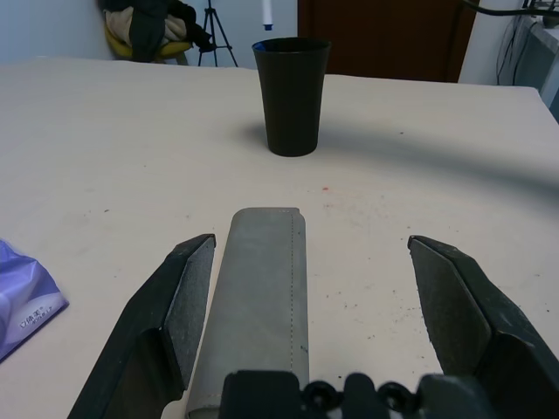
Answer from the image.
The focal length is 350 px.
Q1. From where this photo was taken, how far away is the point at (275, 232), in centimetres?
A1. The camera is 24.5 centimetres from the point at (275, 232).

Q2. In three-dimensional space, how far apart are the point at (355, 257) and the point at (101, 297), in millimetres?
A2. My estimate is 183 millimetres.

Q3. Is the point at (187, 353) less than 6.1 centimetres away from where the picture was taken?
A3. No.

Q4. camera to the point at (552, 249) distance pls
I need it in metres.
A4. Somewhere near 0.256 metres.

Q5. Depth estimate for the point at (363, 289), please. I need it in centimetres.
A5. Its depth is about 23.3 centimetres.

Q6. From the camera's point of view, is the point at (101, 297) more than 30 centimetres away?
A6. No.

